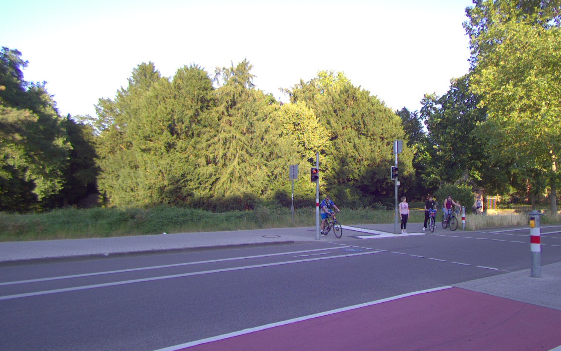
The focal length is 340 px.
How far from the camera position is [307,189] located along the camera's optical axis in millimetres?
34282

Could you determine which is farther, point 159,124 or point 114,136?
point 114,136

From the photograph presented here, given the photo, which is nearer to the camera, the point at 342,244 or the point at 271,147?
the point at 342,244

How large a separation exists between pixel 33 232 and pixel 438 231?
17.2 meters

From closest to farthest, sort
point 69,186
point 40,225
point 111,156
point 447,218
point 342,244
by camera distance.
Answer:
point 342,244, point 40,225, point 447,218, point 111,156, point 69,186

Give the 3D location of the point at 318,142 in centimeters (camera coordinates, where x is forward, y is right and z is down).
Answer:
(3951, 454, -370)

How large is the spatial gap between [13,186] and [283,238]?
47285 mm

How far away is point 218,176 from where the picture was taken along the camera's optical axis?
3646cm

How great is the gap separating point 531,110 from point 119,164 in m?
39.4

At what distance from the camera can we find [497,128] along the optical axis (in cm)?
2360

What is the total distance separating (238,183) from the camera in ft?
114

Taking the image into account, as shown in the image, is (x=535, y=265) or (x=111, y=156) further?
(x=111, y=156)

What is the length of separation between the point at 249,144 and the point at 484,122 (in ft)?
72.6

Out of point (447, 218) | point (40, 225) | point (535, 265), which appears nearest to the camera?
point (535, 265)

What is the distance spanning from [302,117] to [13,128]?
1070 inches

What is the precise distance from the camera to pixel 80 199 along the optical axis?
62.6 m

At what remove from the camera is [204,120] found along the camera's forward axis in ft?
116

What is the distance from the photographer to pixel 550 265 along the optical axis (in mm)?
7079

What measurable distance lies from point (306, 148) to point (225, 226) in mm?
23340

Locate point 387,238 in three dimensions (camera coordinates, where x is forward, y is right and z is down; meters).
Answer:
(12.91, 4.19, 2.36)

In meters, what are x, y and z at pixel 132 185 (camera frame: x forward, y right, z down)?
(34.01, -14.37, 0.97)

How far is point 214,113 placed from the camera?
3555 centimetres

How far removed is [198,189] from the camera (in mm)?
35020
